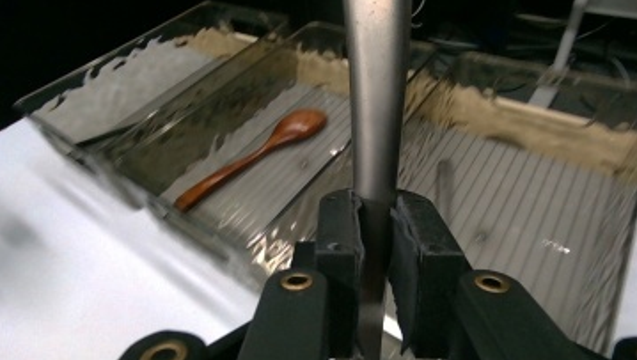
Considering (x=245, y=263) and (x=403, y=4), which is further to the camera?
(x=245, y=263)

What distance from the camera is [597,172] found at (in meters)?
0.316

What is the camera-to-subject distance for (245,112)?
17.08 inches

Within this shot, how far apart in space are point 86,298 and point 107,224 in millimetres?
79

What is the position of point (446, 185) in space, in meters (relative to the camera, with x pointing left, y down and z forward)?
(-0.113, 0.005, 0.335)

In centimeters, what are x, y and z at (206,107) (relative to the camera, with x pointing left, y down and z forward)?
(11.1, -7.2, 39.0)

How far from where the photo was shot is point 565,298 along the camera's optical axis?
248 mm

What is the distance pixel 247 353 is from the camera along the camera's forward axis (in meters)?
0.052

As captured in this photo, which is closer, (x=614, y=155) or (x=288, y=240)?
(x=288, y=240)

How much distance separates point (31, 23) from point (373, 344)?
2.683ft

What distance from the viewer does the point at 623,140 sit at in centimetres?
30.1

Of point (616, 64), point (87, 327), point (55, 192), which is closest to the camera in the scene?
point (87, 327)

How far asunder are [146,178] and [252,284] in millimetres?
160

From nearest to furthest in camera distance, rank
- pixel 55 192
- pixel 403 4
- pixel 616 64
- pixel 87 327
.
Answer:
pixel 403 4, pixel 87 327, pixel 55 192, pixel 616 64

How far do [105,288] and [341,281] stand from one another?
0.316 meters

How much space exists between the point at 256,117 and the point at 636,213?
35.5cm

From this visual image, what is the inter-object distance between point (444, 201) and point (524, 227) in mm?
64

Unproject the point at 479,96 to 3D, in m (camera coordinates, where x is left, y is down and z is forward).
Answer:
(-0.151, -0.078, 0.356)

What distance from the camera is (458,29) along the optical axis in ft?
5.151

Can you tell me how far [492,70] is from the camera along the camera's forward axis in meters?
0.334

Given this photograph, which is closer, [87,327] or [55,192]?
[87,327]

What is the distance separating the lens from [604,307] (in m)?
0.184

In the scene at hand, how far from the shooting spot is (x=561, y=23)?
66.32 inches
